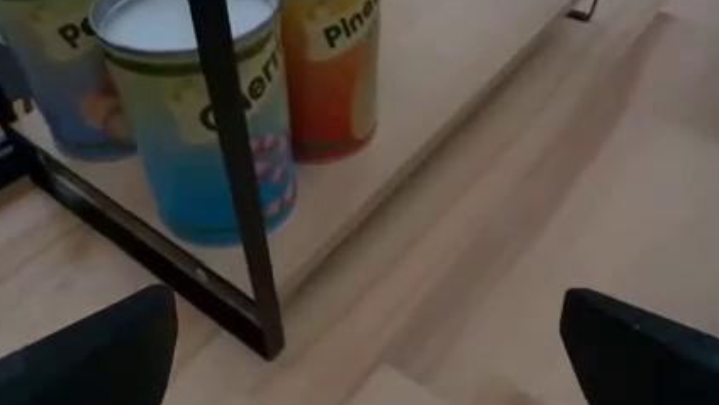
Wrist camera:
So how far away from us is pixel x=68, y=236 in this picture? around 302 millimeters
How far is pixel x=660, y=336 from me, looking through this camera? around 84 millimeters
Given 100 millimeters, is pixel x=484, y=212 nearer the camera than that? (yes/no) no
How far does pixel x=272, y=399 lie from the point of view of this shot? around 241 millimeters
